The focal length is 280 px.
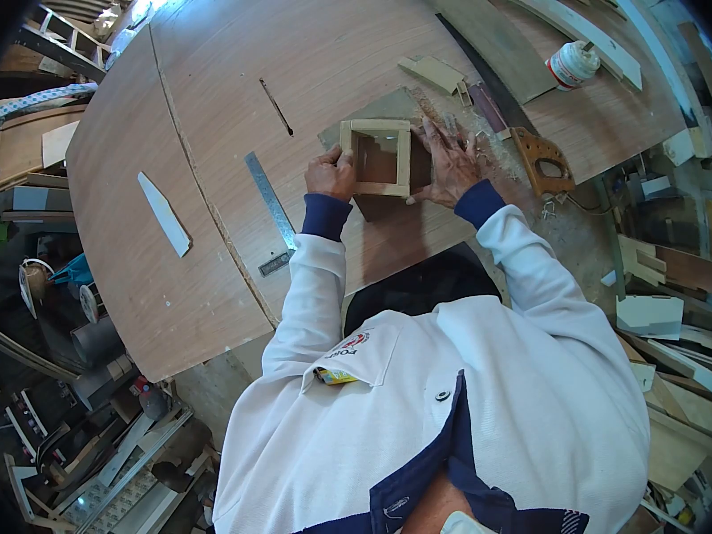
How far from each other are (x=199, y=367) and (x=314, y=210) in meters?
2.06

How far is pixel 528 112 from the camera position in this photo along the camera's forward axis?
40.0 centimetres

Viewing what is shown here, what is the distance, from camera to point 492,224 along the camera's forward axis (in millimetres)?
337

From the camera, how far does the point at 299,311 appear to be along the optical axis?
34.3 cm

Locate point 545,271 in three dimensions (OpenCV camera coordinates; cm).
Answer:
(24.7, 0.4, 29.6)

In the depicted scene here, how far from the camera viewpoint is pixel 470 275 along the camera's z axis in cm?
47.8

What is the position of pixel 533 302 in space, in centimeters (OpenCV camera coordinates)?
(24.0, 4.6, 31.3)

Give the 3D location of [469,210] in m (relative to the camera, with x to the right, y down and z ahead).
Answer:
(0.162, -0.082, 0.365)

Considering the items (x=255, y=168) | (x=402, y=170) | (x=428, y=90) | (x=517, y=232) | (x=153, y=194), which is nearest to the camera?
(x=517, y=232)

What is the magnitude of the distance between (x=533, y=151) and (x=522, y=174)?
0.06 m

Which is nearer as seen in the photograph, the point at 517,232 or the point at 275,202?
the point at 517,232

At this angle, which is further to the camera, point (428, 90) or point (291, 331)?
point (428, 90)

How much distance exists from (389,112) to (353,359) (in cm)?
39.9

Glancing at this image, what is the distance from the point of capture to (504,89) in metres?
0.39

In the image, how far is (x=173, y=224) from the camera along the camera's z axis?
1.961 ft

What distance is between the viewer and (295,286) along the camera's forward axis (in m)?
0.35

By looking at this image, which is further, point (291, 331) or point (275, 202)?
point (275, 202)

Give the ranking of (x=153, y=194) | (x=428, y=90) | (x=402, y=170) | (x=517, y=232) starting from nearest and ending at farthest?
(x=517, y=232), (x=402, y=170), (x=428, y=90), (x=153, y=194)

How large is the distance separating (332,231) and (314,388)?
0.692 ft

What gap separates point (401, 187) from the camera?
400 mm

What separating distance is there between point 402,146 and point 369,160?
0.08m

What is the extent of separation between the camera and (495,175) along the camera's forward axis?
0.45 metres

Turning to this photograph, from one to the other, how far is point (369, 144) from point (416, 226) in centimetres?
17.6
